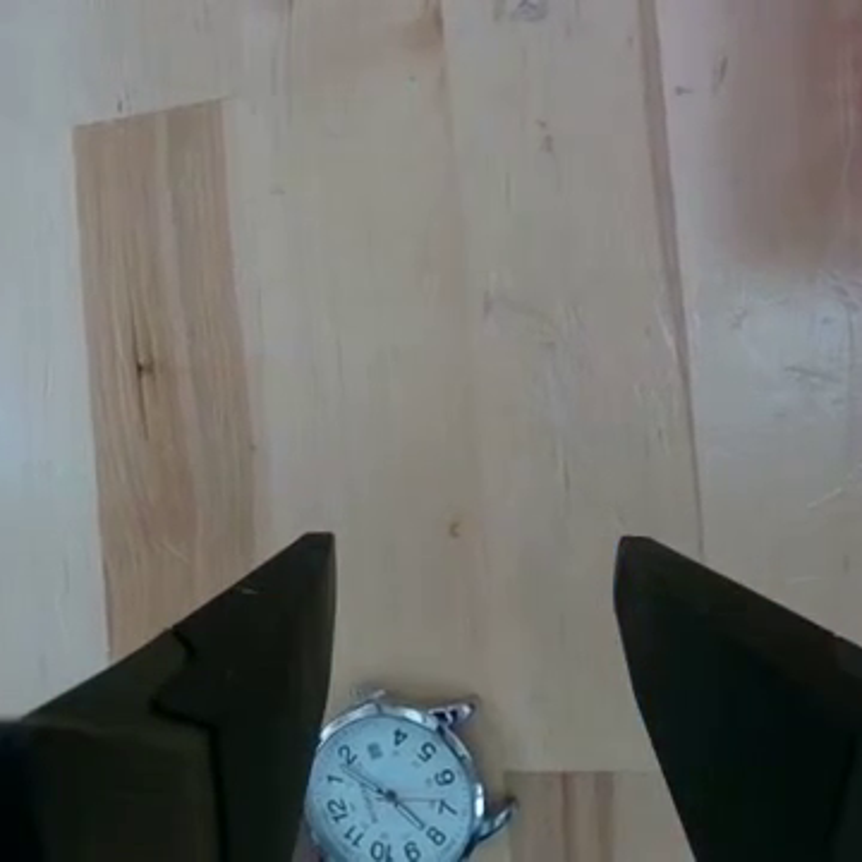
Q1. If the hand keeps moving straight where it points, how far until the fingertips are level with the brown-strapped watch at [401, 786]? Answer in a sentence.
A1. The along-axis distance from the fingertips to the brown-strapped watch at [401, 786] works out to 0.028 m.

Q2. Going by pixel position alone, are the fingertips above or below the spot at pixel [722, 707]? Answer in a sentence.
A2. The fingertips appear above the spot at pixel [722, 707] in the image.

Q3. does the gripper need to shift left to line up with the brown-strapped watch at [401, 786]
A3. yes

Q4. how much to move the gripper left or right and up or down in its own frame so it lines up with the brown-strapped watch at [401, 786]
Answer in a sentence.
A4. To line the gripper up with the brown-strapped watch at [401, 786] in its own frame, it should move 0.012 m to the left and 0.067 m down.

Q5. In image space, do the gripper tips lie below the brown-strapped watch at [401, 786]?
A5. No.

